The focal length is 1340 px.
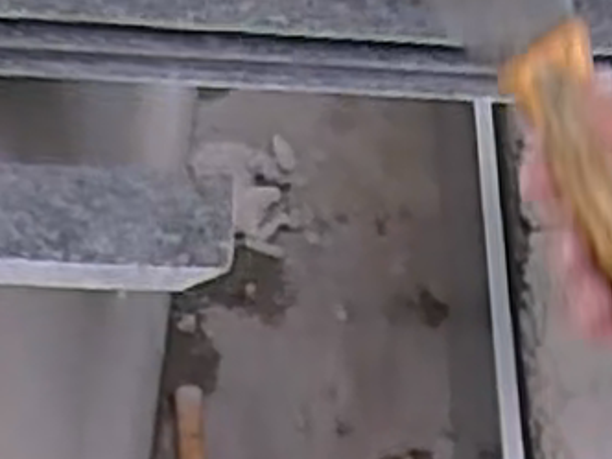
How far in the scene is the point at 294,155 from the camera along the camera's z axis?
2.067 meters

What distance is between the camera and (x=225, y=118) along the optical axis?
2088mm

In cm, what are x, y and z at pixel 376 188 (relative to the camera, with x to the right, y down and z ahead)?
(10.8, -6.2, 203.7)

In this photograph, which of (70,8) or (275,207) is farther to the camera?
(275,207)

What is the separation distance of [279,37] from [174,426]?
3.556 feet

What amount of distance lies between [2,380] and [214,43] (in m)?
0.299

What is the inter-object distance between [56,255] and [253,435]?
1.111m

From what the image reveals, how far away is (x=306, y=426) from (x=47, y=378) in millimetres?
758

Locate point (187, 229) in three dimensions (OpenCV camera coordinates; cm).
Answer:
(-5.6, 0.0, 64.7)

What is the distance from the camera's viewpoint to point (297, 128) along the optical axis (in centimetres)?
210.6

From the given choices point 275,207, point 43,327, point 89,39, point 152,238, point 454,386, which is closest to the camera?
point 152,238

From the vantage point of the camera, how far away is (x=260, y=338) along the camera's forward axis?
1.823 metres

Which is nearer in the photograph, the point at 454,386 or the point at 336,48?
the point at 336,48

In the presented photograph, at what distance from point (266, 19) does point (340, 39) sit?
40 millimetres

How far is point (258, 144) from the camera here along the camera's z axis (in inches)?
81.65

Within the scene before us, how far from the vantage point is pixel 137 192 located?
0.660m

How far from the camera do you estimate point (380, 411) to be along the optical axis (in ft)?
5.758

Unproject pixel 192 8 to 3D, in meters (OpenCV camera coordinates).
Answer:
(-0.058, -0.114, 0.706)

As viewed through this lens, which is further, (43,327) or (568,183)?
(43,327)

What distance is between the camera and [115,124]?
4.570ft

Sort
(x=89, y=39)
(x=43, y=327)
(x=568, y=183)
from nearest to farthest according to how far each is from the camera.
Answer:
(x=568, y=183)
(x=89, y=39)
(x=43, y=327)

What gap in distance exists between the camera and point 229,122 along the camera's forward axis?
6.835 ft
